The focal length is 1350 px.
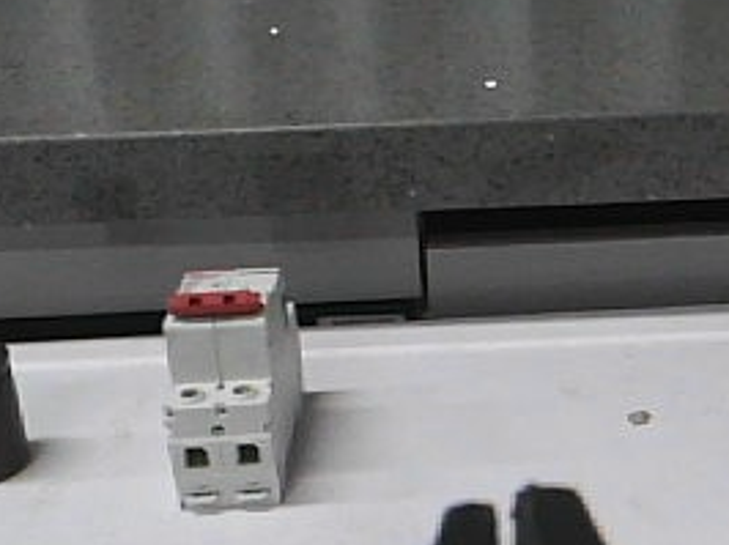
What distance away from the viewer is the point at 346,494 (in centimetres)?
48.2

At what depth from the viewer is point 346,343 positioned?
58.6 cm

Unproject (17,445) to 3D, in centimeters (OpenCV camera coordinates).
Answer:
(-12.6, 6.3, 51.3)

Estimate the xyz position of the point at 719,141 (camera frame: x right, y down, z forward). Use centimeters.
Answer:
(14.3, -5.3, 53.4)

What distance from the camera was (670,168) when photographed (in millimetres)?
541

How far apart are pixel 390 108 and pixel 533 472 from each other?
0.559ft

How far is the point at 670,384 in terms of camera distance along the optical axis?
1.733ft

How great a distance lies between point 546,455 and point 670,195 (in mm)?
126

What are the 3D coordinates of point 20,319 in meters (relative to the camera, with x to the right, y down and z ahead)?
(-0.148, 0.020, 0.609)

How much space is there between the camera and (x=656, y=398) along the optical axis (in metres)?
0.521

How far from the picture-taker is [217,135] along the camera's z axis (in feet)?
1.807

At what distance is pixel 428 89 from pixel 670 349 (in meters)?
0.153

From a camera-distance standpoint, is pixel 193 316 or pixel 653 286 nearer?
pixel 193 316

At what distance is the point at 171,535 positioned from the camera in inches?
18.62

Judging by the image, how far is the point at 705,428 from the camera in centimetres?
49.6

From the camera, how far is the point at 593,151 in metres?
0.541

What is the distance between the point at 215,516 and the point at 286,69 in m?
0.232

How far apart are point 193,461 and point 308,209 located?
133 mm

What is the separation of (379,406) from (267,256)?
89mm
